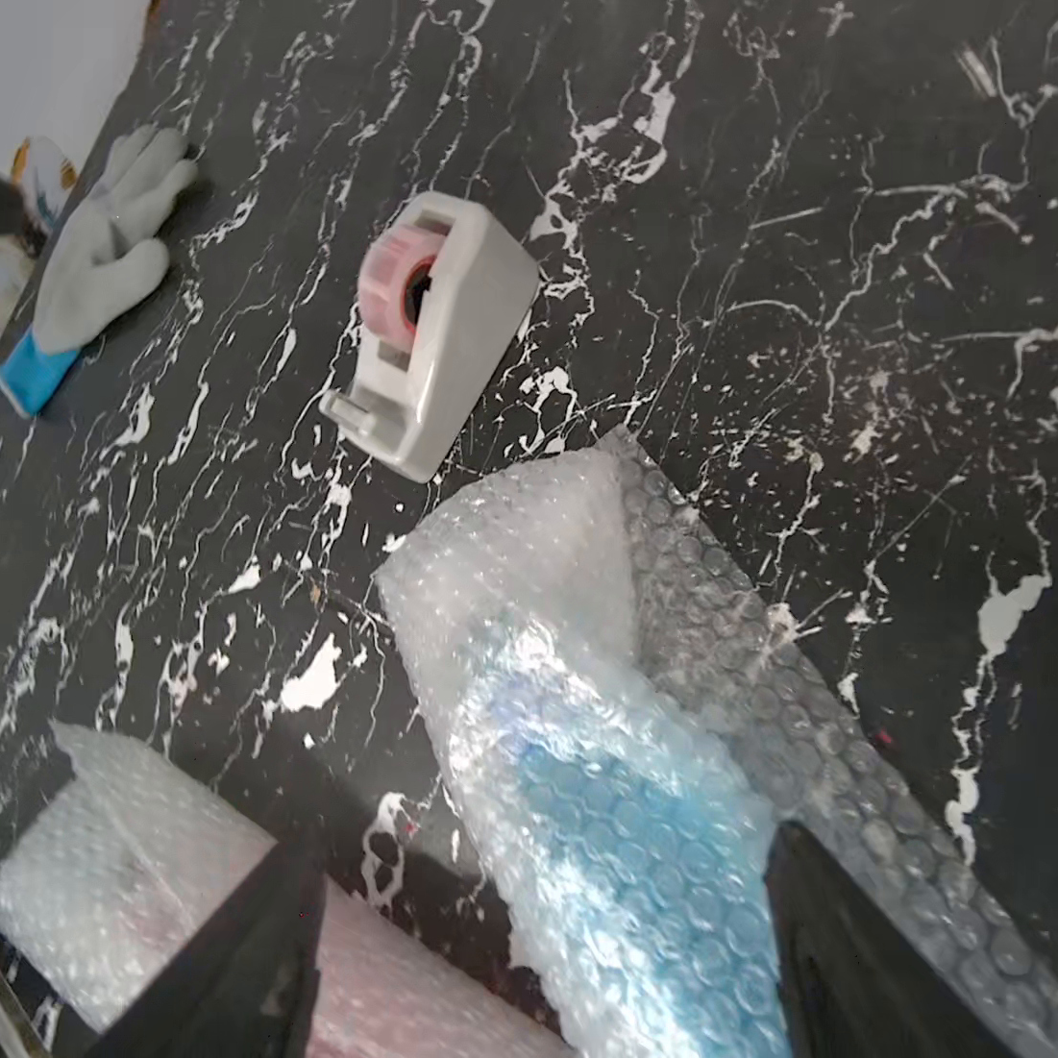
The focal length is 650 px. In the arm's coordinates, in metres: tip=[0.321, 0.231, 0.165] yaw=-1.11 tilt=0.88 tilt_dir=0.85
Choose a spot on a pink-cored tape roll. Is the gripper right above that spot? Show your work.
Pink-cored tape roll: pixel (393, 275)
Spot straight below the gripper: (734, 784)
Error right in the image: about -0.114 m
Error up in the image: about 0.185 m
Image right, in the arm's axes = (cos(yaw), sin(yaw)) = (cos(-1.11), sin(-1.11)) = (0.445, -0.896)
Image up, in the arm's axes = (-sin(yaw), cos(yaw)) = (0.896, 0.445)
Move = error right * image right + error up * image up = -0.114 * (0.445, -0.896) + 0.185 * (0.896, 0.445) = (0.115, 0.184) m
Goal = tip + move = (0.321, 0.231) + (0.115, 0.184) = (0.436, 0.415) m
Length of the move = sqrt(0.115^2 + 0.184^2) = 0.217 m
Lined up (within 0.02 m)? 0.217 >= 0.02, so no
